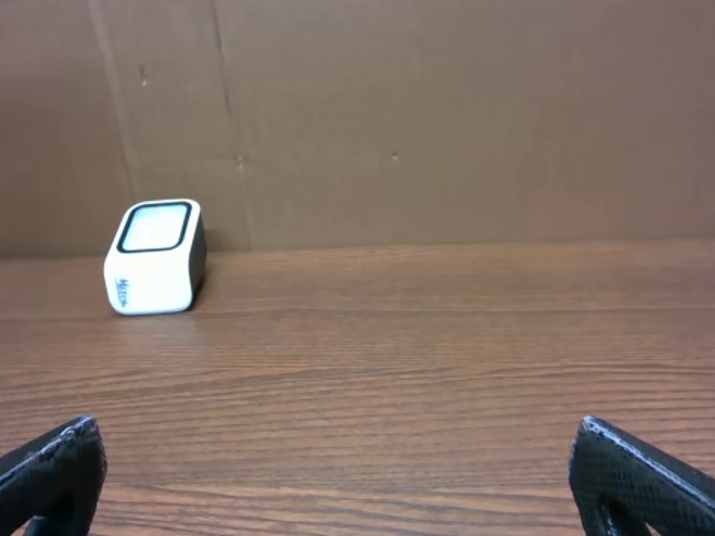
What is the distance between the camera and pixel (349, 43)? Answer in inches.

21.2 in

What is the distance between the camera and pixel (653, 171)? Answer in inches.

23.0 in

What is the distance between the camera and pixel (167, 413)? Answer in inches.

14.5 in

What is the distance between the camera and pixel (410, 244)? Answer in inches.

25.1 in

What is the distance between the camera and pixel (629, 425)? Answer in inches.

13.4 in

